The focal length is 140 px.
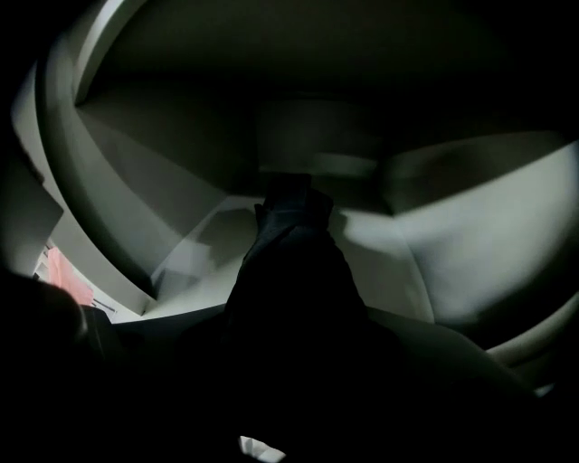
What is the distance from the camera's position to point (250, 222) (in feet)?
0.679

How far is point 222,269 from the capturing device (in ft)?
0.475

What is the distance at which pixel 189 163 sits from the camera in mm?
156

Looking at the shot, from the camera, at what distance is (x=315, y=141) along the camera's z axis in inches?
11.36

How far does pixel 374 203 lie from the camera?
9.55 inches

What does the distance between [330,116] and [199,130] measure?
0.863ft

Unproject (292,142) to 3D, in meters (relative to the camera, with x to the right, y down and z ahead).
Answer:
(0.007, -0.216, 0.302)

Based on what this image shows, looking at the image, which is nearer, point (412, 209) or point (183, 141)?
point (183, 141)

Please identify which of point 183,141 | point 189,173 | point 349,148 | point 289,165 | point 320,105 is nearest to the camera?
point 183,141

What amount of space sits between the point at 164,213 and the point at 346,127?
14.66 inches

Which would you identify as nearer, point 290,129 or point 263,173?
point 290,129

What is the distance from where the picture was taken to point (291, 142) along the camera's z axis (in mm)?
302

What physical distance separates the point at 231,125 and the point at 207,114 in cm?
6.6

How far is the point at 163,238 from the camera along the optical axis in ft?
0.457

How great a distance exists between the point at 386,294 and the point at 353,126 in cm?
32.8

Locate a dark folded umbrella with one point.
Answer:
(291, 258)

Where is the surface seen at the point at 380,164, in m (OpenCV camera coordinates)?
(0.216, -0.158, 0.272)

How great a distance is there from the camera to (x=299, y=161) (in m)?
0.330
